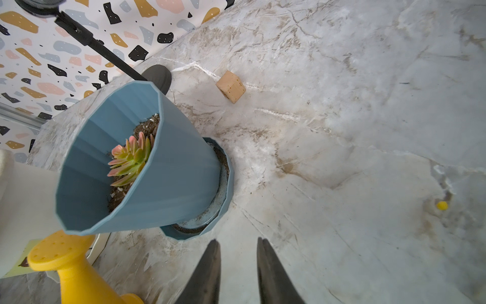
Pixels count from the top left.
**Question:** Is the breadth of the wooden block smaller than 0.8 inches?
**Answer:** No

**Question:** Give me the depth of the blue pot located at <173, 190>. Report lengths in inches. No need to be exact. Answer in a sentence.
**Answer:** The blue pot located at <173, 190> sits about 6 inches away.

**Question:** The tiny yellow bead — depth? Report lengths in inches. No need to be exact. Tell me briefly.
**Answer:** 6 inches from the camera.

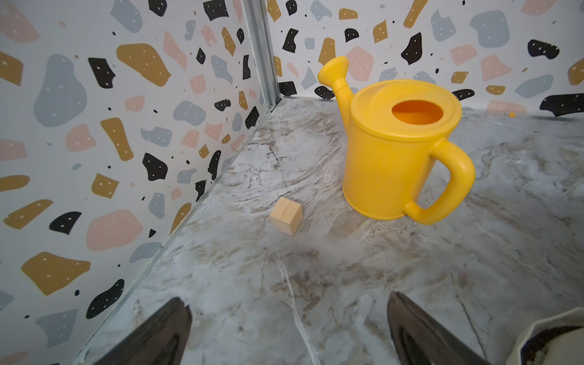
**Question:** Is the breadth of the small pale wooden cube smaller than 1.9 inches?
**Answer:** Yes

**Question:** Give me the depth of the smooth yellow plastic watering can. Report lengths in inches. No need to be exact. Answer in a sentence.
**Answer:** The smooth yellow plastic watering can sits about 8 inches away.

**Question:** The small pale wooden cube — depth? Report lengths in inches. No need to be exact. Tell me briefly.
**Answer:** 10 inches from the camera.

